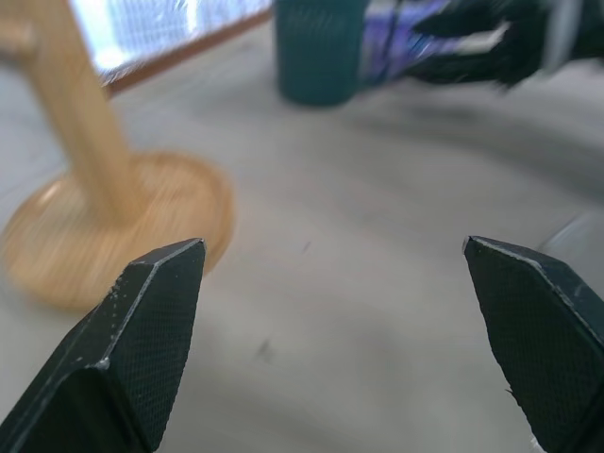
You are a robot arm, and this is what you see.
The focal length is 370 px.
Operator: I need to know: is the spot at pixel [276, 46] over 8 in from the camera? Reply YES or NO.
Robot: YES
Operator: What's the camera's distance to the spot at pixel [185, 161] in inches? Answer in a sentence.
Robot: The camera is 9 in from the spot at pixel [185, 161].
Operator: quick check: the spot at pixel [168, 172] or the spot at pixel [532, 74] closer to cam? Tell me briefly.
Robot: Should be the spot at pixel [168, 172].
